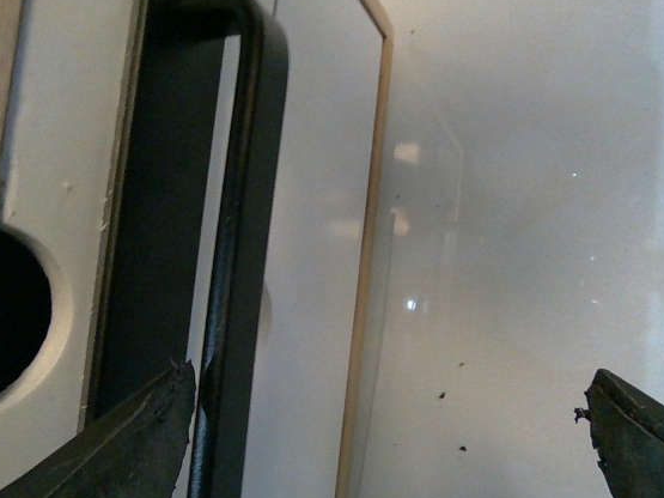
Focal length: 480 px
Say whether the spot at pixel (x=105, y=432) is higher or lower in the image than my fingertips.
lower
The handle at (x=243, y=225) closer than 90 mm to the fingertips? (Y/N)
Y
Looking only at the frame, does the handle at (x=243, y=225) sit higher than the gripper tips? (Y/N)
Y
